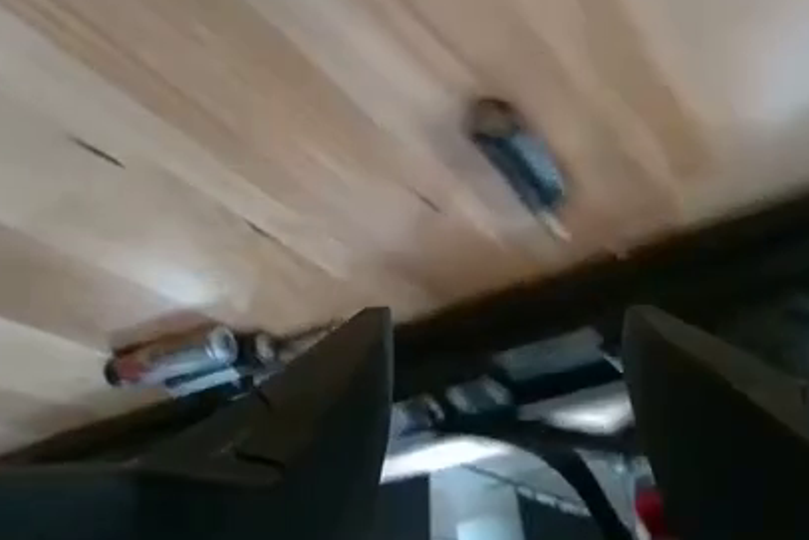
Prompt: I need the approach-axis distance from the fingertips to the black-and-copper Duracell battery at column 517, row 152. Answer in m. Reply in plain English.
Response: About 0.045 m along the axis.

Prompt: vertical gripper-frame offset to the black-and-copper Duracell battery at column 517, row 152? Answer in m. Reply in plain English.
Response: 0.020 m up in the wrist view.

